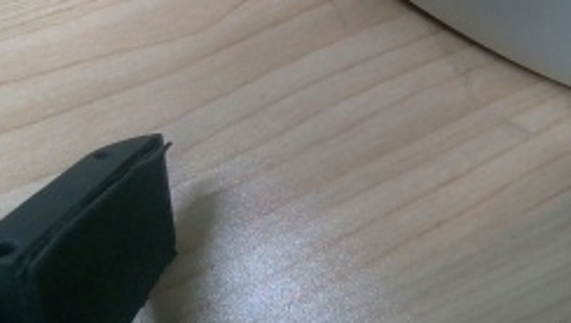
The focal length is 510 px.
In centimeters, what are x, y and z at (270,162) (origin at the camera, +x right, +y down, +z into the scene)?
(-0.3, 0.0, 10.9)

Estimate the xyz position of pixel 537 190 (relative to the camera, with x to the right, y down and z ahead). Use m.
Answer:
(0.052, 0.006, 0.100)

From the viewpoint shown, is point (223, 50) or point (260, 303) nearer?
point (260, 303)

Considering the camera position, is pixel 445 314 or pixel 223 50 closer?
pixel 445 314

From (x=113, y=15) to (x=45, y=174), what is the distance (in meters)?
0.042

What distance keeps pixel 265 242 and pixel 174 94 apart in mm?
40

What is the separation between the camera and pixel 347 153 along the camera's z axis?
10.7cm

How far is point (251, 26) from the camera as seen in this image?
0.122 m

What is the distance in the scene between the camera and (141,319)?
0.100 metres

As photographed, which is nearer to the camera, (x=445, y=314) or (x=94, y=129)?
(x=445, y=314)

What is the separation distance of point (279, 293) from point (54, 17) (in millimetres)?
87

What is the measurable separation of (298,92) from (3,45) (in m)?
0.072

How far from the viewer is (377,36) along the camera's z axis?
0.117 metres

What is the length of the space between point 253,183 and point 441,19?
5.7cm

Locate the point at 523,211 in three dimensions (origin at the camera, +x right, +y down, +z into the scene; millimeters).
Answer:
(48, 10, 99)

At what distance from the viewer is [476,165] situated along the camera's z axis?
103 millimetres

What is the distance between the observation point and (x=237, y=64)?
0.119 metres

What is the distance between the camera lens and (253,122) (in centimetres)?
11.3

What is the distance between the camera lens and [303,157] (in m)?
0.108

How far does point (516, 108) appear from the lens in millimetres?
106

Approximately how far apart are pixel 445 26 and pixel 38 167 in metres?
0.096
